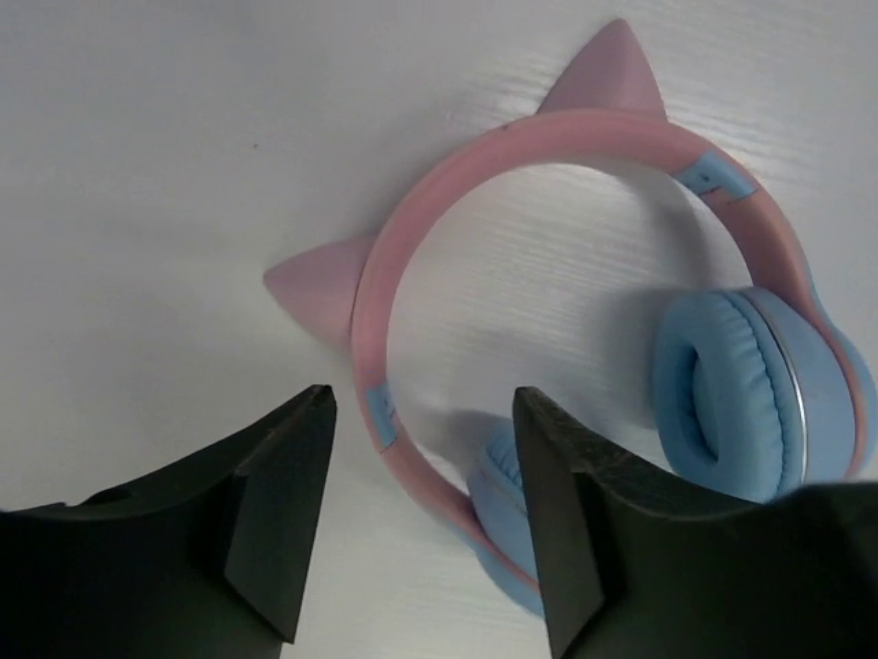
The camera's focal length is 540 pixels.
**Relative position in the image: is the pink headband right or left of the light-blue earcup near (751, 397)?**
left

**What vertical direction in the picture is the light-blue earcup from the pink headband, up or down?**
down

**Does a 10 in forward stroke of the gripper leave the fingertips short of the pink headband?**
no

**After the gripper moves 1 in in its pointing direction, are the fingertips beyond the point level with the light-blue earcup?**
yes

